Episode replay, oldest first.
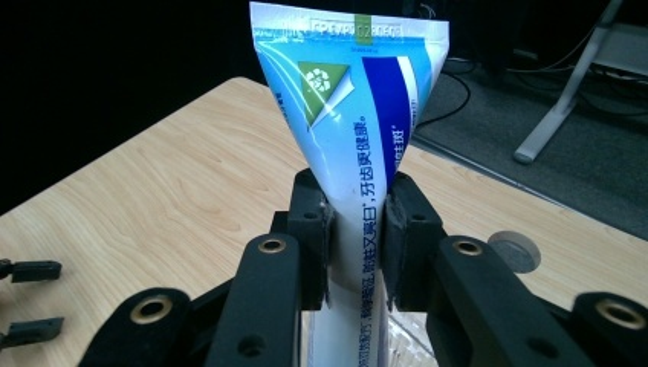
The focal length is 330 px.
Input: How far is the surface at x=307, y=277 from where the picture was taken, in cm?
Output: 8 cm
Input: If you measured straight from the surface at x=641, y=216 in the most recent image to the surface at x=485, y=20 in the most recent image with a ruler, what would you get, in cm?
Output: 89 cm
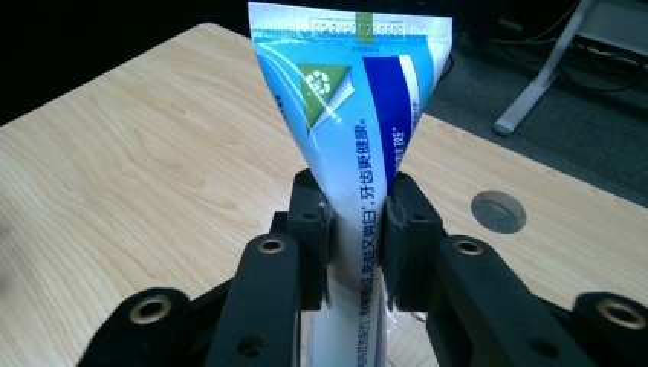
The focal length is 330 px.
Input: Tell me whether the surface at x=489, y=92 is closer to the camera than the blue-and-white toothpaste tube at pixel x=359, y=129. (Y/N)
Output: N
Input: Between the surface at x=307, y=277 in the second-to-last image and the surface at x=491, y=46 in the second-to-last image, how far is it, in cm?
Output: 157 cm
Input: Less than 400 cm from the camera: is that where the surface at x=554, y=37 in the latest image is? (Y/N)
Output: Y
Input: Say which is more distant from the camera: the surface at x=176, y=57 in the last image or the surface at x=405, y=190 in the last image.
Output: The surface at x=176, y=57 in the last image
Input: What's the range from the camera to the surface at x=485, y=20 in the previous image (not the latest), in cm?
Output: 134 cm
